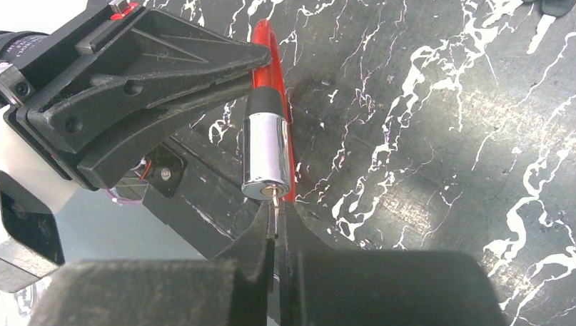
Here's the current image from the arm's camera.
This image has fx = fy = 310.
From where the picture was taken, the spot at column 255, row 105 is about 16.4 cm away.
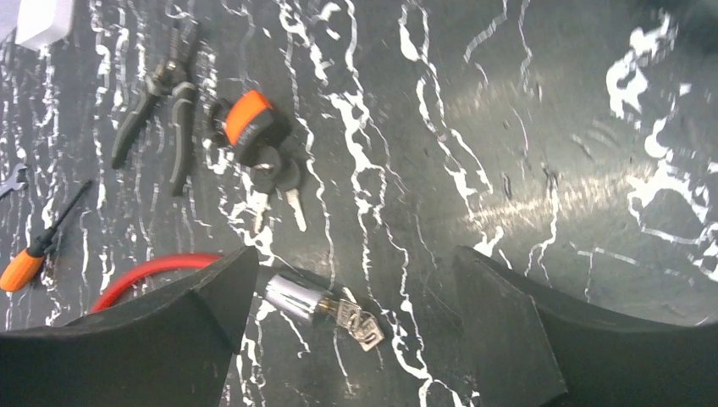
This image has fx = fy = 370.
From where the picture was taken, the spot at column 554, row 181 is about 18.9 cm away.
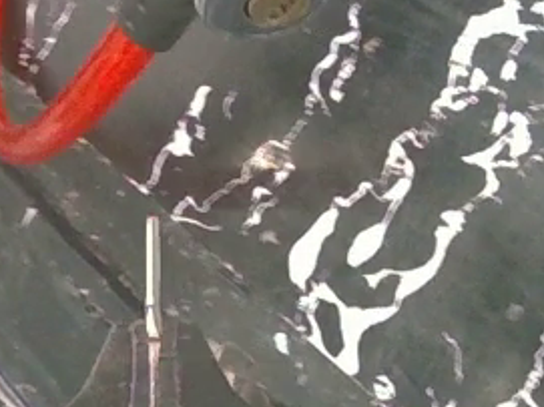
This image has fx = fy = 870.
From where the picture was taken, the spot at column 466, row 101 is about 25.4 cm away.
